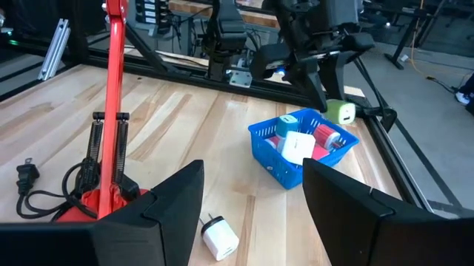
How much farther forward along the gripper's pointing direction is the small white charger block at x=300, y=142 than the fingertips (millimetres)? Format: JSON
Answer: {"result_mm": 222}
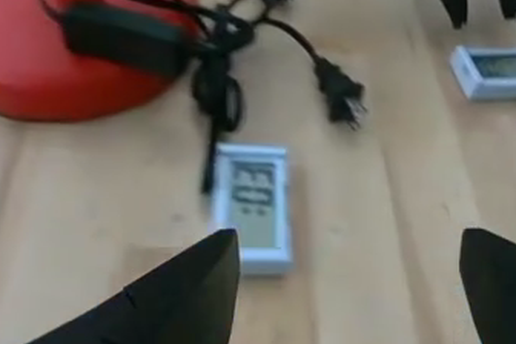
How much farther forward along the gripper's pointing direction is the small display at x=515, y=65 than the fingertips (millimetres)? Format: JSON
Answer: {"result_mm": 227}
